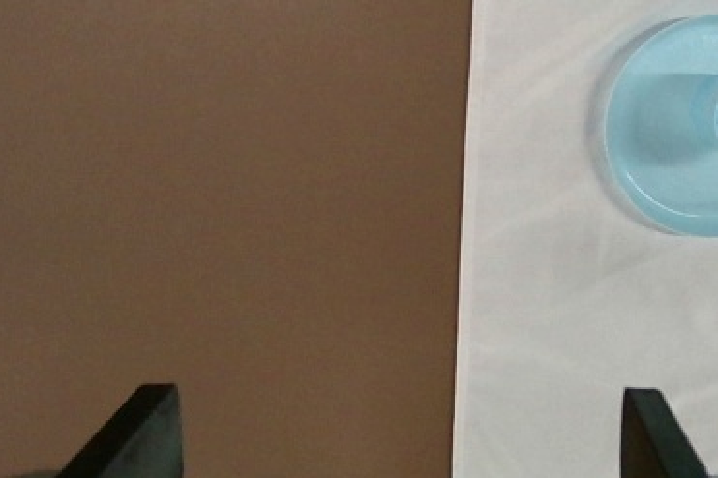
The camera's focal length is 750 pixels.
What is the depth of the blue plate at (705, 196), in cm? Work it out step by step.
True size ≈ 18.3 cm
Edges: (716, 16), (716, 235)
Apparent size = 235 − 16 = 219 px
Depth = focal length × true size / apparent size = 750 × 18.3 / 219 = 62.7 cm
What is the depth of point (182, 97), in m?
0.63
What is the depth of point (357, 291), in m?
0.65
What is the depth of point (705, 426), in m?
0.67
